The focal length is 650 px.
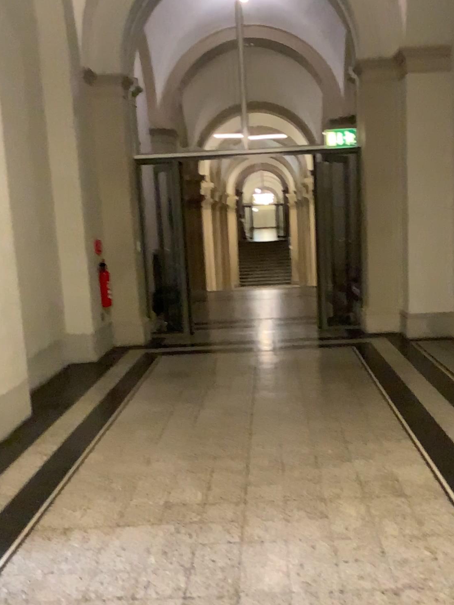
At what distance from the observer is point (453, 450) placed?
146 inches

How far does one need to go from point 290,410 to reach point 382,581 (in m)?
2.25

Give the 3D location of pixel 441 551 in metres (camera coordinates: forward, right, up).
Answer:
(2.66, 0.89, -1.03)

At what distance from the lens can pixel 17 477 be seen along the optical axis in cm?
376

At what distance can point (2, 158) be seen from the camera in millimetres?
4667

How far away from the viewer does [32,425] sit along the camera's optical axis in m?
4.65

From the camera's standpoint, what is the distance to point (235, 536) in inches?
114

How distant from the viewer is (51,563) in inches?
109

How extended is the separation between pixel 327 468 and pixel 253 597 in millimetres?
1277

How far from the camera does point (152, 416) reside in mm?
4699

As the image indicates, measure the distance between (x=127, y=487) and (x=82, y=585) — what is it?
3.05 ft

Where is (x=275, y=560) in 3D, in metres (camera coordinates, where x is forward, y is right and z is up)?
(2.67, 0.20, -1.07)

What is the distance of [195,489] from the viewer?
11.3 ft

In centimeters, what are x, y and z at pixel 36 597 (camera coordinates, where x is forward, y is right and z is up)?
(253, -74, -114)

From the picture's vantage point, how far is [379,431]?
163 inches
